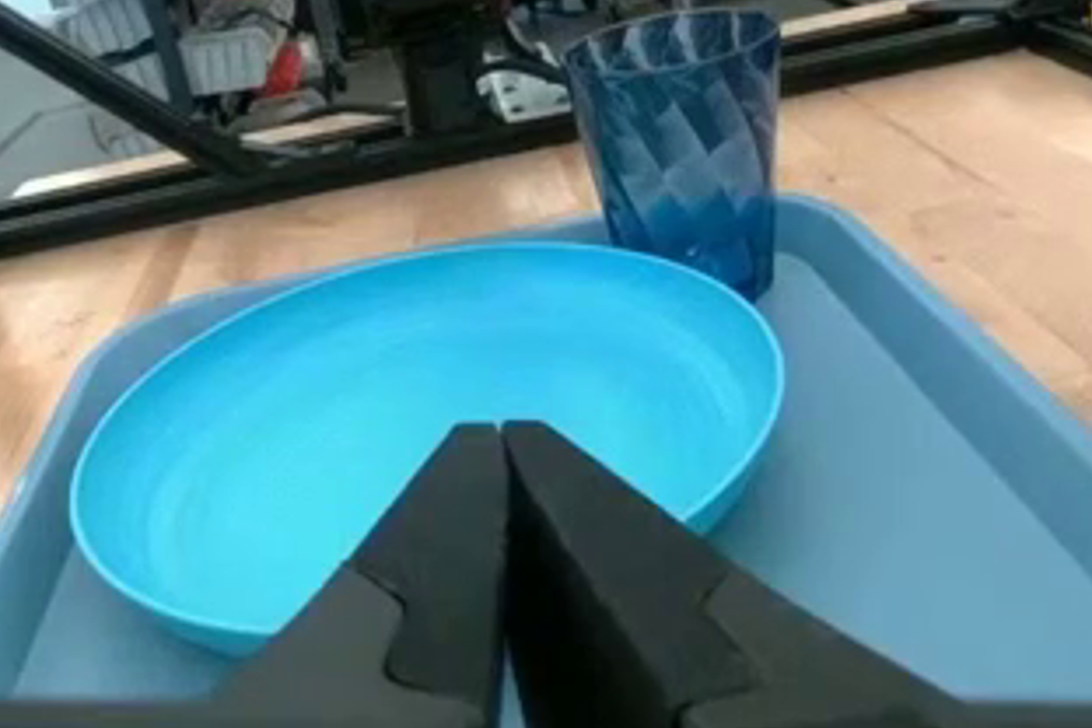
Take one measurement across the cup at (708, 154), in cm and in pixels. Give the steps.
Real size ≈ 7.3 cm
Endpoints: (589, 154), (775, 154)
Size in the image = 775 - 589 = 186 px
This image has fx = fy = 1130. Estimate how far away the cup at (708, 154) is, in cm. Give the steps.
Distance from the camera = focal length × real size / size in the image = 1130 × 7.3 / 186 = 44.3 cm
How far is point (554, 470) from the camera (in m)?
0.092
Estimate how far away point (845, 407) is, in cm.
38.0
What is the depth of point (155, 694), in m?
0.332
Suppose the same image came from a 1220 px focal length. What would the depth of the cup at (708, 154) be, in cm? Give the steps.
Distance from the camera = focal length × real size / size in the image = 1220 × 7.3 / 186 = 47.9 cm
